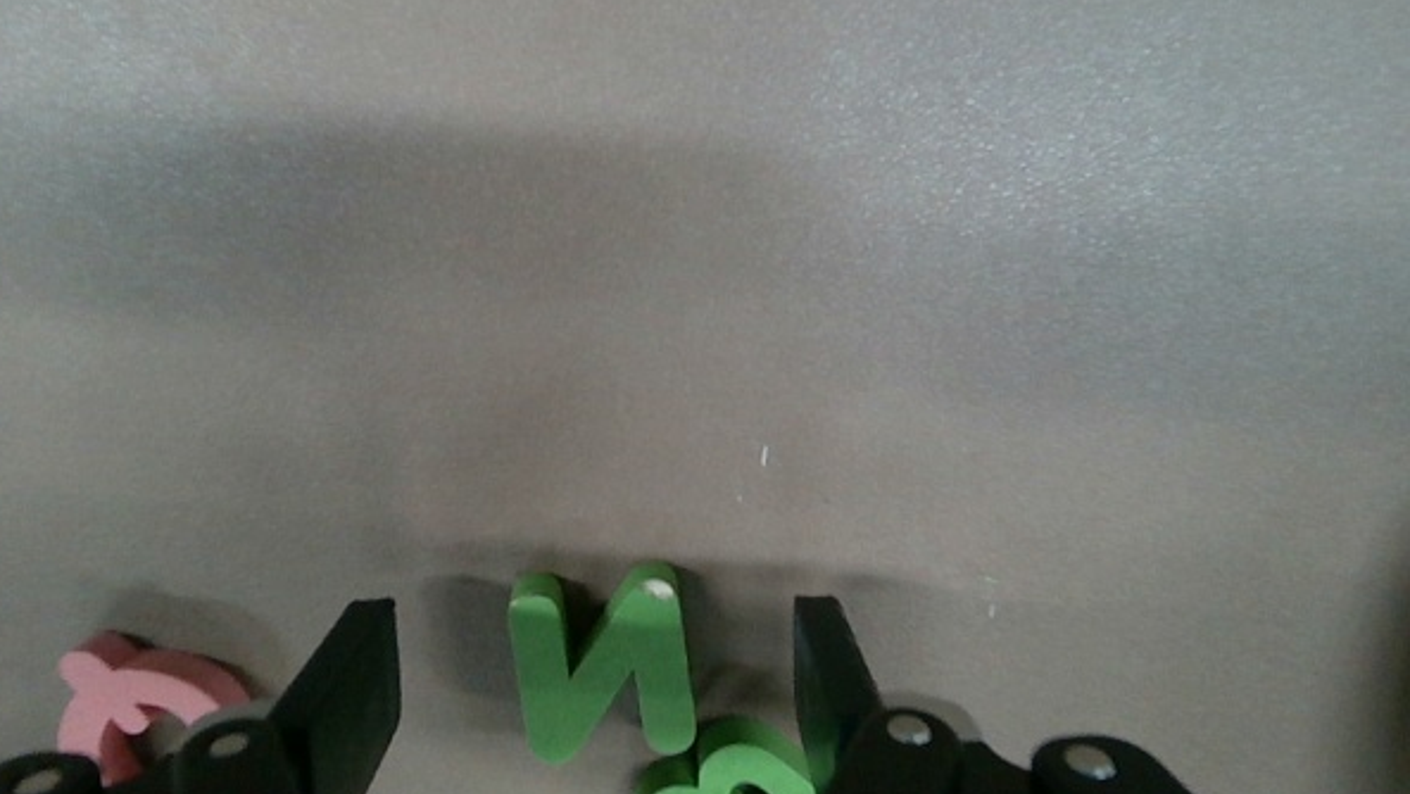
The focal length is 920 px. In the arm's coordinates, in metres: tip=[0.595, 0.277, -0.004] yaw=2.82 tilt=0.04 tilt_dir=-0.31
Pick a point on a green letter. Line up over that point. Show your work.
Green letter: pixel (567, 685)
Where the gripper would land: (594, 633)
Offset right in the picture ~ -0.004 m
Offset up in the picture ~ -0.004 m
Picture right, in the arm's axes = (cos(yaw), sin(yaw)) = (cos(2.82), sin(2.82)) = (-0.949, 0.316)
Picture up, in the arm's axes = (-sin(yaw), cos(yaw)) = (-0.316, -0.949)
Move = offset right * picture right + offset up * picture up = -0.004 * (-0.949, 0.316) + (-0.004) * (-0.316, -0.949) = (0.005, 0.003) m
Goal = tip + move = (0.595, 0.277) + (0.005, 0.003) = (0.600, 0.280) m
Length of the move = sqrt(0.005**2 + 0.003**2) = 0.006 m
Lined up already (within 0.02 m)? 0.006 < 0.02, so yes
